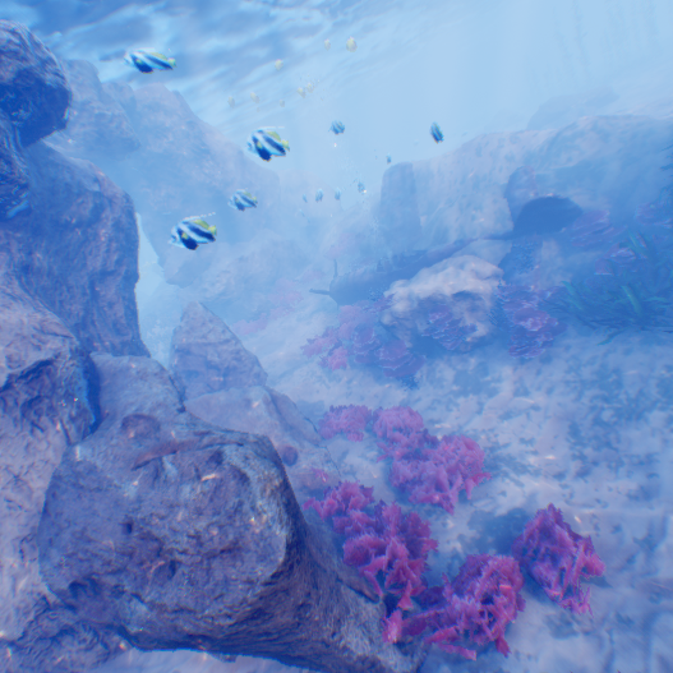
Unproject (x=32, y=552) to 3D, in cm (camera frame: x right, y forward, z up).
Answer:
(-453, 625, -319)

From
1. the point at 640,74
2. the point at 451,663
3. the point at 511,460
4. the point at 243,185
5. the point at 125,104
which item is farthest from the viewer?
the point at 640,74

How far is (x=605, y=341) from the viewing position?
10.1 m

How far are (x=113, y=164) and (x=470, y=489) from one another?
65.2 ft

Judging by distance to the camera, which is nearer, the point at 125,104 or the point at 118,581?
the point at 118,581

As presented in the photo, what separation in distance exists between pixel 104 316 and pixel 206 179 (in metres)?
14.1

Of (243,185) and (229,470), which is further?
(243,185)

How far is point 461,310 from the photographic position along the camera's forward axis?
12949mm

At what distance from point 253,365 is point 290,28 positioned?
1976 centimetres

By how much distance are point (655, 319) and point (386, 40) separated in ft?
131

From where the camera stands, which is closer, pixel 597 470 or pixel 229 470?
pixel 229 470

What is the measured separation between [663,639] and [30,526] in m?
8.62

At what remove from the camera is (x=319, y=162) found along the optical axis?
2259 inches

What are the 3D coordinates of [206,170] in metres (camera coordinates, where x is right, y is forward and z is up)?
(-7.20, 21.92, 9.20)

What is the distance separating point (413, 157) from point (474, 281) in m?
54.4

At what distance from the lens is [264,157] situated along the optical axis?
5616mm

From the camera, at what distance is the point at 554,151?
15087 millimetres

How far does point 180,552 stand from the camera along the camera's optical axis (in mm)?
5401

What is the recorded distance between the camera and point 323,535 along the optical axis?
7.12 metres

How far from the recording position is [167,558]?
5.46 metres

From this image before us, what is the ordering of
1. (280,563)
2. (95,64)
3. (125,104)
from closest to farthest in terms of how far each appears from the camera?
(280,563) → (95,64) → (125,104)

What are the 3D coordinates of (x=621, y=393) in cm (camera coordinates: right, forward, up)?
(614, 900, -121)

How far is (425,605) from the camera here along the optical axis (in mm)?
6413
